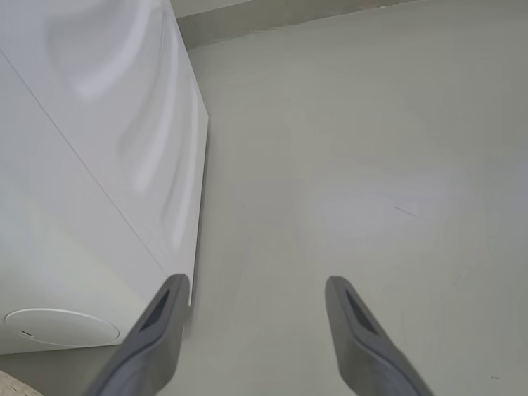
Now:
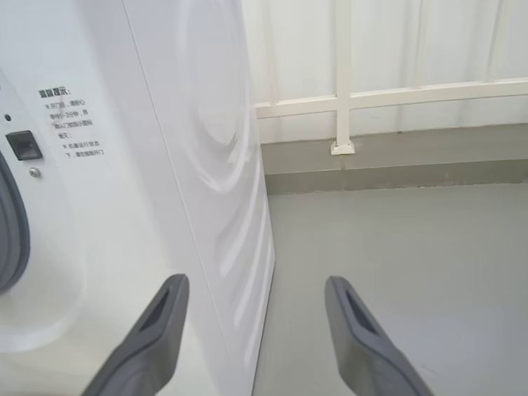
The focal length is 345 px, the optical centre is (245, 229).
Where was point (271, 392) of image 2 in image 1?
[217, 271]
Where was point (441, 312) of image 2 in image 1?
[414, 143]
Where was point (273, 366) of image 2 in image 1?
[216, 242]
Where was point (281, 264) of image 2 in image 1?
[217, 124]
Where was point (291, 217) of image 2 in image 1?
[224, 69]
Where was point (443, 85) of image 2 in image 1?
out of view
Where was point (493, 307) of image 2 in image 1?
[475, 126]
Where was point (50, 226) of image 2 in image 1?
out of view
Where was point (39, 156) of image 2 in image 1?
out of view
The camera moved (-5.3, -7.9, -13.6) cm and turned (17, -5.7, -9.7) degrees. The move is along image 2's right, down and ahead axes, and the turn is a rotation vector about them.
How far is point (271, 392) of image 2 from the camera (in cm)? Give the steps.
Match in image 1: (217, 271)
Lens distortion: small
With the camera's turn undone = (217, 271) rotated by (-17, 5.7, 9.7) degrees = (234, 378)
Parallax in x = 234 - 271 = -37 px
Pixels from centre = 234 - 245 = -11 px
Depth = (focal length × move right - pixels from centre × move ahead) / parallax = (345 × (-5.3) - (-11) × (-13.6)) / (-37) = (-1828.5 - 149.6) / (-37) = -1978.1 / (-37) = 53.5 cm
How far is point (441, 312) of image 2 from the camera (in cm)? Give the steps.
Match in image 1: (414, 143)
Lens distortion: small
With the camera's turn undone = (414, 143) rotated by (-17, 5.7, 9.7) degrees = (459, 278)
Parallax in y = 278 - 312 = -34 px
Pixels from centre = 278 - 229 = 49 px
Depth = (focal length × move down - pixels from centre × move ahead) / parallax = (345 × (-7.9) - 49 × (-13.6)) / (-34) = (-2725.5 - (-666.4)) / (-34) = -2059.1 / (-34) = 60.6 cm
